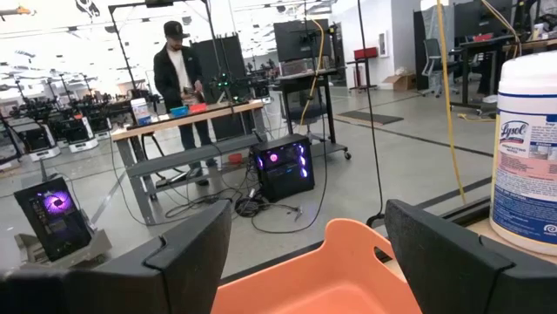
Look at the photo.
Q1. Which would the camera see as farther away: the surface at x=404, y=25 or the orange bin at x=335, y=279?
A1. surface at x=404, y=25

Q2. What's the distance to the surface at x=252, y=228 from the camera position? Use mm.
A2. 1880

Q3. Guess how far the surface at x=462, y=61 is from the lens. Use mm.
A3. 3537

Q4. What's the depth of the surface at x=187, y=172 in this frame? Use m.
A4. 2.729

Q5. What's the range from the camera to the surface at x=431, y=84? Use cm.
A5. 452.2

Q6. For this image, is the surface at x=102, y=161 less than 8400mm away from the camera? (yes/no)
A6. Yes.

